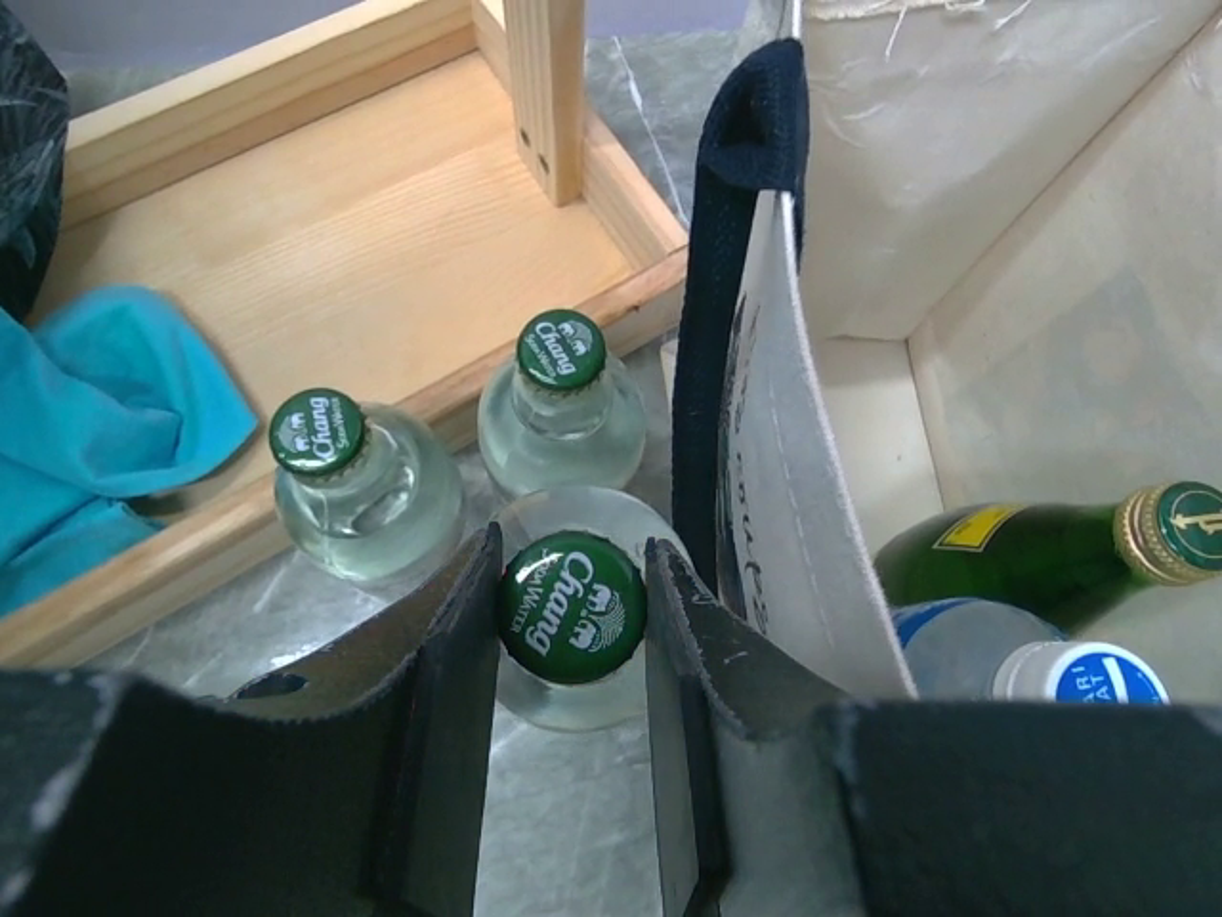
Question: If a marble started at the green bottle at (1062,562) and rolled straight toward the right edge of the photo, would it cross the photo's centre line?
Answer: No

Question: In the image, which direction should the dark green cap at (562,348) be nudged to increase its distance from the blue-capped plastic bottle at (969,648), left or right?
Answer: Left

Question: For a person facing the camera, which one is on their left, the dark green cap at (562,348) or the green bottle at (1062,562)?
Answer: The green bottle

